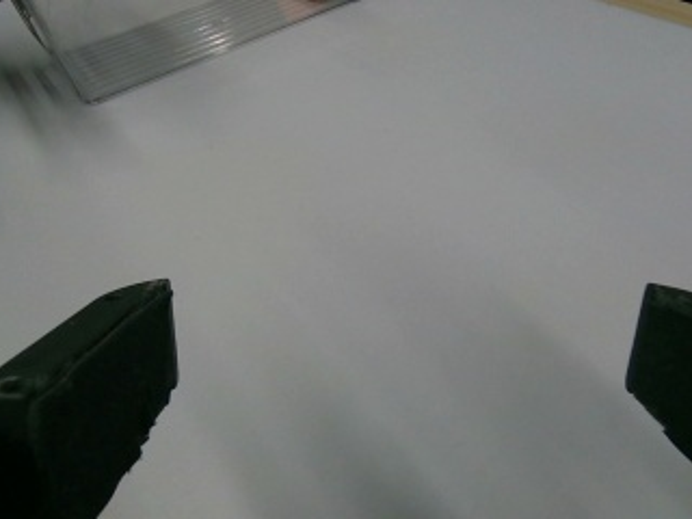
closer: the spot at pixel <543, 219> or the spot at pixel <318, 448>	The spot at pixel <318, 448>.
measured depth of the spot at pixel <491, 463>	154 mm.
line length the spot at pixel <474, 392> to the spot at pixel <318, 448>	59 mm.
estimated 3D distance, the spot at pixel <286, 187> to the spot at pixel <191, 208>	51 mm.
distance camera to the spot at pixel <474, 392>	170 mm.
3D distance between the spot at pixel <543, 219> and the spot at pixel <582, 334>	63 mm.
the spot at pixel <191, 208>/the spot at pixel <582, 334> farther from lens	The spot at pixel <191, 208>.
